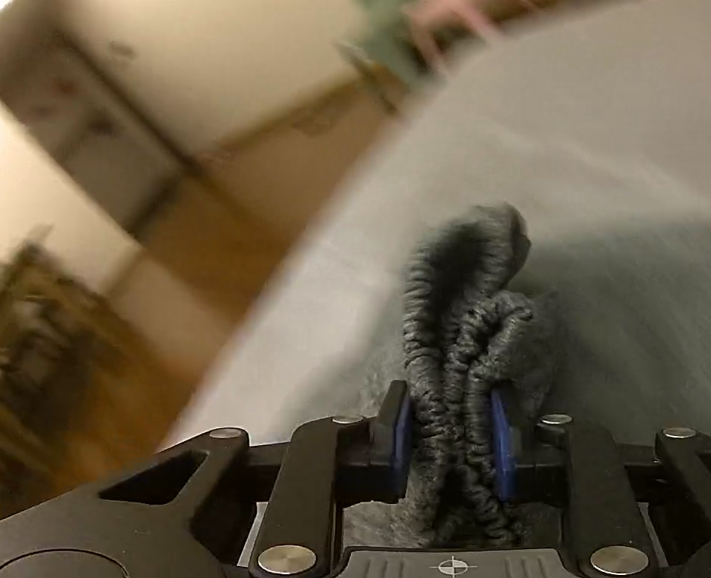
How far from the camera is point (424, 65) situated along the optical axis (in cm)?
213.1

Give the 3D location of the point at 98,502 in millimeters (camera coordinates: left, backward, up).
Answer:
(38, -70, -30)

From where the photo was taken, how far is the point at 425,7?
2.01 metres

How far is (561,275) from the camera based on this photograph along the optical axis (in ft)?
0.90

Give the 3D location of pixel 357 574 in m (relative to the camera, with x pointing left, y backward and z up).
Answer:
(0.001, -0.059, -0.033)

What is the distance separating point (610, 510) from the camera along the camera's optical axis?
0.06 metres

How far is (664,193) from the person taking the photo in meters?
0.26

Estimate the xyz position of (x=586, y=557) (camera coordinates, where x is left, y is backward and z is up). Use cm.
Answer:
(-2.6, -5.6, -3.2)

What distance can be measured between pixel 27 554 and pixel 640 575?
76mm

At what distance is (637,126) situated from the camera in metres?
0.31

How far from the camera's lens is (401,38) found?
6.772 feet

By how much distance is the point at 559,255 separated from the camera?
11.20 inches

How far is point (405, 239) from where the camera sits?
409 millimetres
